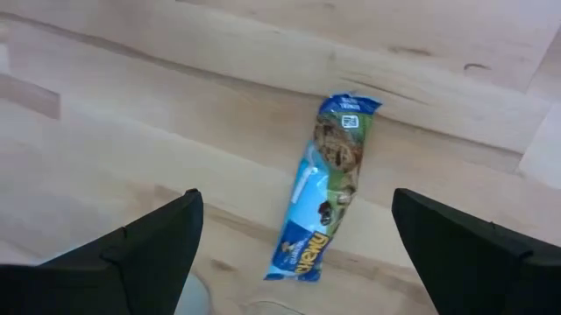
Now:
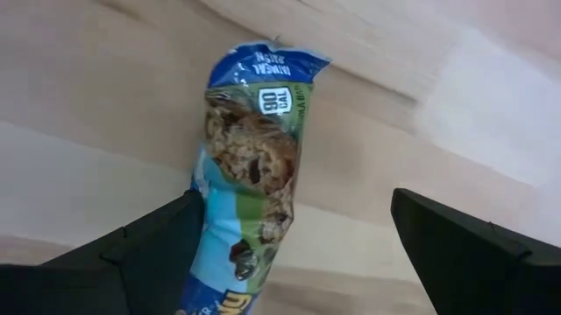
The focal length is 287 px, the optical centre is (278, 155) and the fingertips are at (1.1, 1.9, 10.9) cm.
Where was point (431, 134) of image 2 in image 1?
[537, 177]
